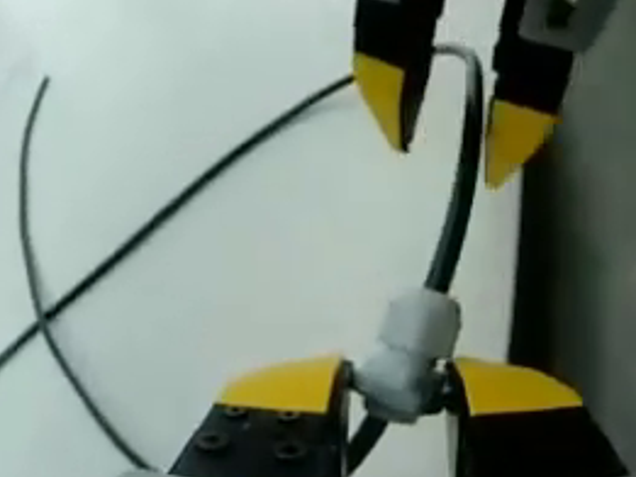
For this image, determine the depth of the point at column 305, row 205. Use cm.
28.2
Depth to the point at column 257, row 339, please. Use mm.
256
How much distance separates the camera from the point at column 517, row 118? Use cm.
14.3
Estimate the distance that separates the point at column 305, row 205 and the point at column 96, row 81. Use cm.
28.2
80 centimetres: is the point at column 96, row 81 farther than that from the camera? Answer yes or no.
No.
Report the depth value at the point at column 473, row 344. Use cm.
21.4
